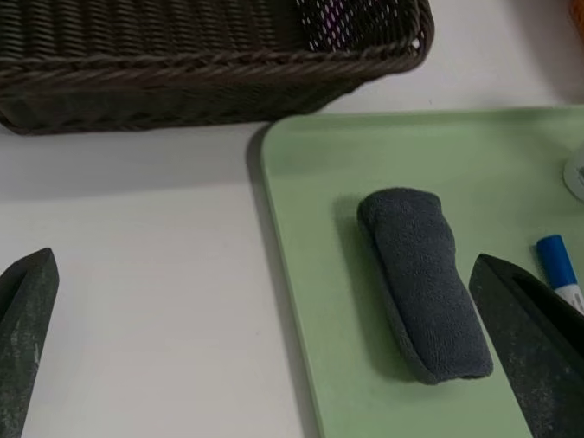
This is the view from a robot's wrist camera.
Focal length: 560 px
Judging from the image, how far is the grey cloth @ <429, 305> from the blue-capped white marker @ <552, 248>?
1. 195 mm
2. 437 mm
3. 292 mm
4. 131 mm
4
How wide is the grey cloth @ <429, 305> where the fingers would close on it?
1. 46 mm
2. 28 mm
1
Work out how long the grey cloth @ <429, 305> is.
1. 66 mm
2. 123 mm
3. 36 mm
2
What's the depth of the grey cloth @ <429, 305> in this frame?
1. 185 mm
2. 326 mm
2
